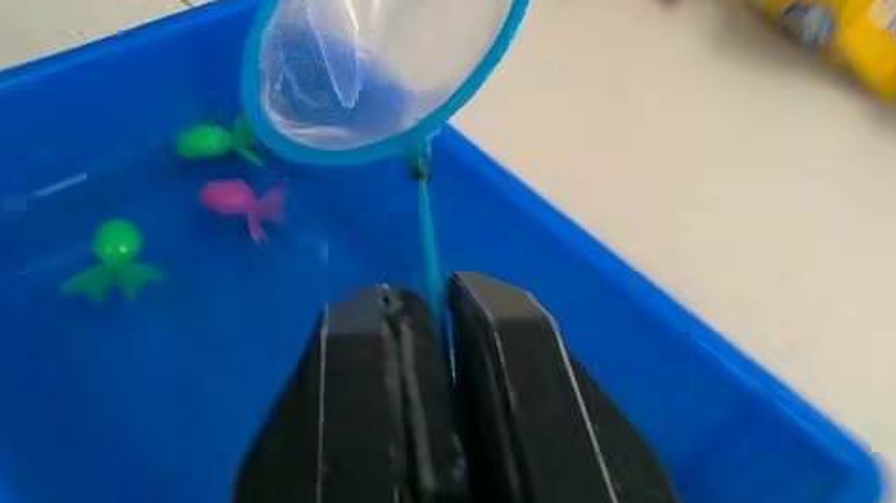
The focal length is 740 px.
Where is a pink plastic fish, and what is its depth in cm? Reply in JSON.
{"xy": [227, 196], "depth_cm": 30.0}
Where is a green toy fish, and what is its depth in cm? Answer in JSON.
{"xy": [202, 142], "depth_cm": 31.1}
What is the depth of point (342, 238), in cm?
30.5
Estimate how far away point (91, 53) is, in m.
0.276
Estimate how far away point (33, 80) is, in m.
0.264
